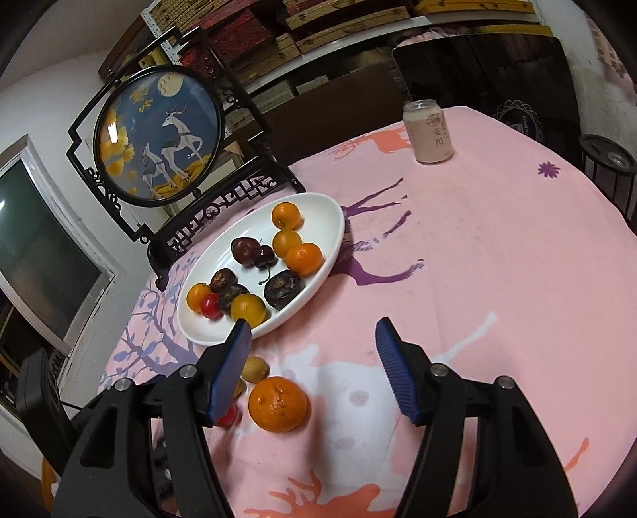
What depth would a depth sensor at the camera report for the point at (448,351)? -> 146 mm
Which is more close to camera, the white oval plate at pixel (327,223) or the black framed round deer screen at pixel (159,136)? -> the white oval plate
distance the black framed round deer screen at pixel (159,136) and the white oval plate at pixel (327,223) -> 394 mm
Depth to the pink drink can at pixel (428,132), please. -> 283 mm
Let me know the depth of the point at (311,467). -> 128 mm
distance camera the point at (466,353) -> 137 mm
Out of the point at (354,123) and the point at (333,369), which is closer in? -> the point at (333,369)
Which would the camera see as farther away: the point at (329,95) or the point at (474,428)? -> the point at (329,95)
